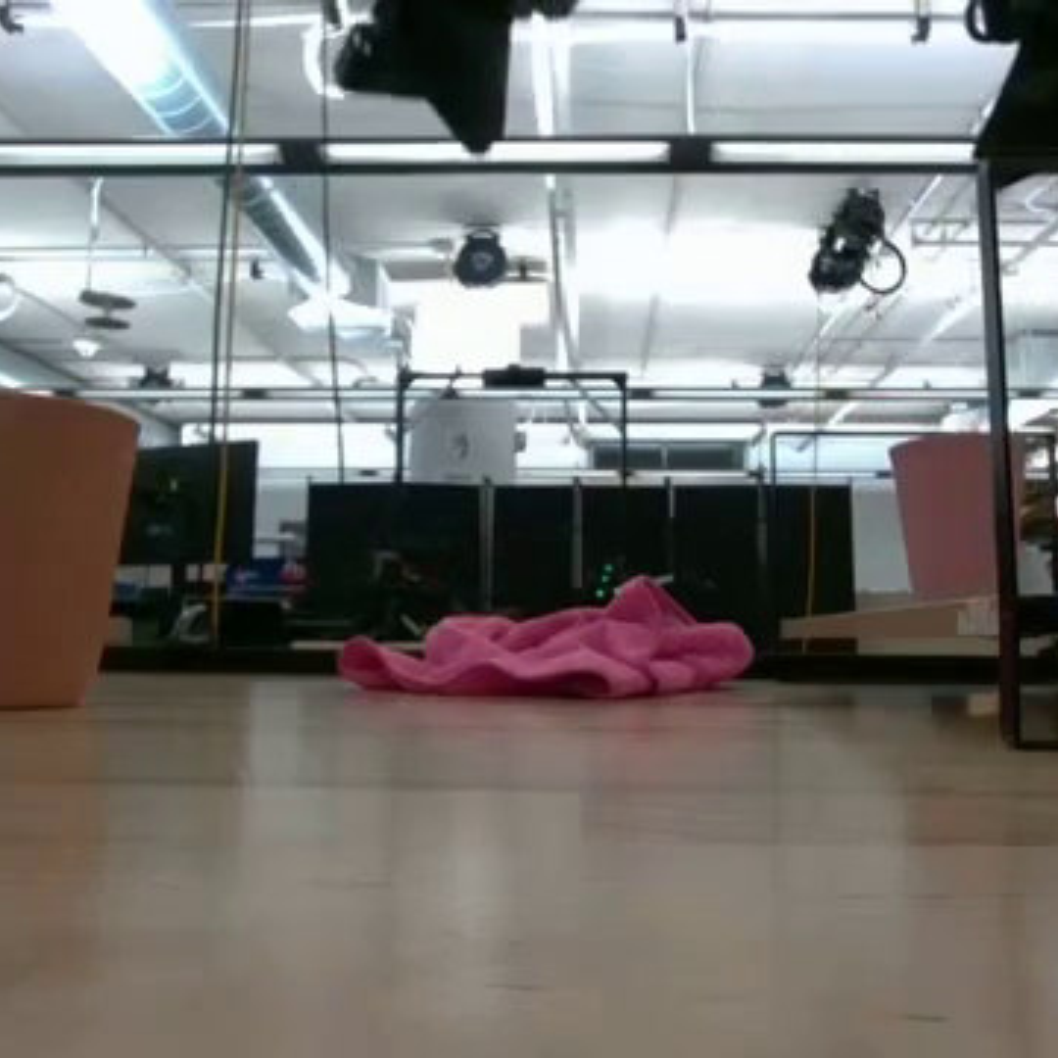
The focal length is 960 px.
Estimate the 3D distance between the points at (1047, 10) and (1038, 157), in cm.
7.3
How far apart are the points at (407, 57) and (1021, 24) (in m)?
0.317
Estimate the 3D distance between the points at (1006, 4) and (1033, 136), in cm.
8.3
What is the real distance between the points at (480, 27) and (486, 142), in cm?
4.6
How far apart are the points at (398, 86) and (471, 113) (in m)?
0.099
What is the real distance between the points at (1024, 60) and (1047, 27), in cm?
1.7
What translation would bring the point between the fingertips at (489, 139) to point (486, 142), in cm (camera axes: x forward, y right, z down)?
0.6, -0.2, -0.1
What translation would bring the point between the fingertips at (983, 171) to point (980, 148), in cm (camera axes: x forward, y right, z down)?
-1.3, -0.7, -0.8
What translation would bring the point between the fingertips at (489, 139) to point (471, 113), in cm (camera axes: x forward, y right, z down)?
0.5, -0.8, -1.4
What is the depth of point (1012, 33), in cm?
56.4
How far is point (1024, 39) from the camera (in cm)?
49.8
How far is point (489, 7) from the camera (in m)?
0.417
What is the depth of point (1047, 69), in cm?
49.4
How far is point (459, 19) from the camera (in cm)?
40.6
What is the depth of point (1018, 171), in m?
0.525
